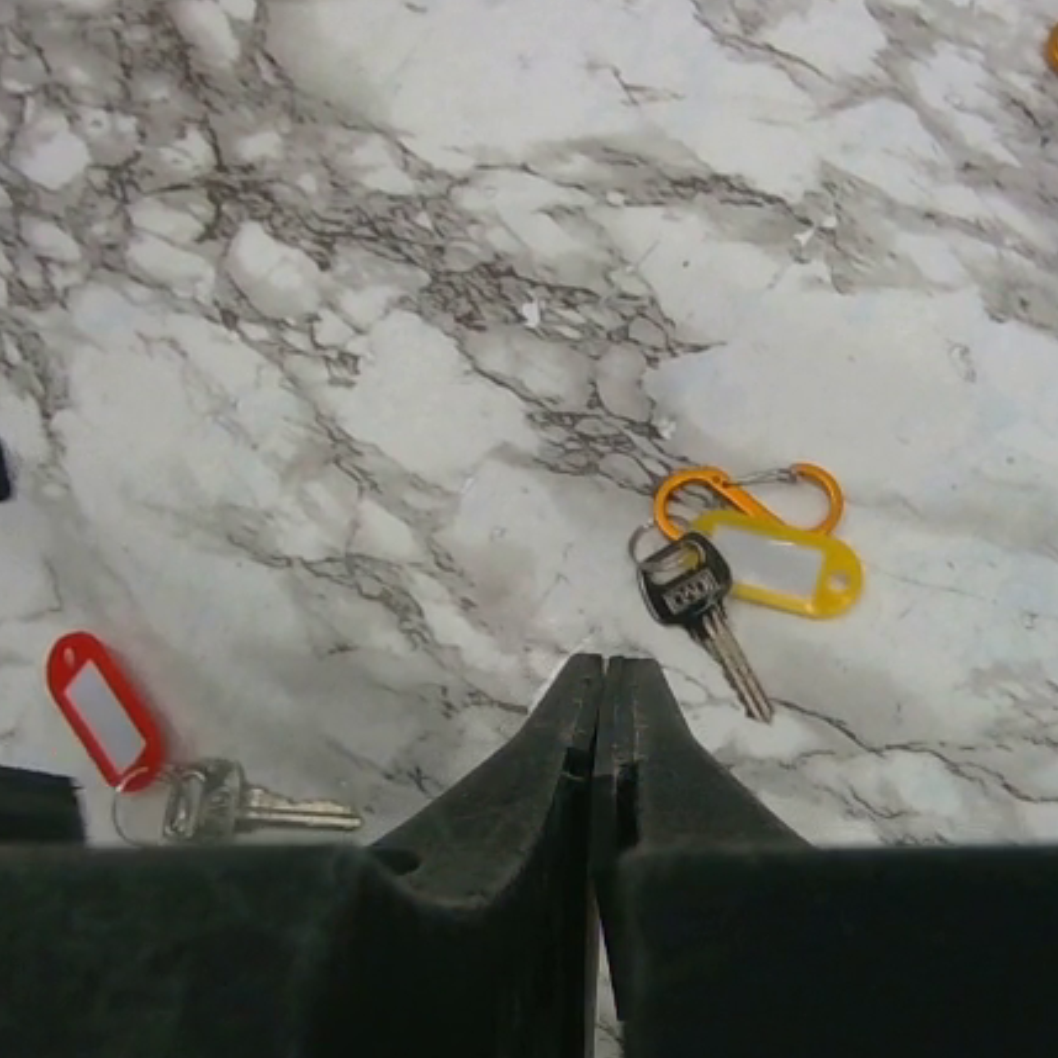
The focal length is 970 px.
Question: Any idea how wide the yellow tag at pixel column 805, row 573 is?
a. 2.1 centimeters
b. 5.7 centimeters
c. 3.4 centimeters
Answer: a

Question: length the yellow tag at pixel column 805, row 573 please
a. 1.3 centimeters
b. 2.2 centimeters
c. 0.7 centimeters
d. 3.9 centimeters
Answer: d

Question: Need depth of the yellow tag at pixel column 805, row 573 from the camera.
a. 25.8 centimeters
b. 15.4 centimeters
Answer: a

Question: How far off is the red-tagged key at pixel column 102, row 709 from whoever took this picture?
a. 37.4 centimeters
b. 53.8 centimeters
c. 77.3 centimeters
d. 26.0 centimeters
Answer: d

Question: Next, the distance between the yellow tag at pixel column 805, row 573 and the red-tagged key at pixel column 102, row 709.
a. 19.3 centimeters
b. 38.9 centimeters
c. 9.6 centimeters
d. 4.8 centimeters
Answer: a

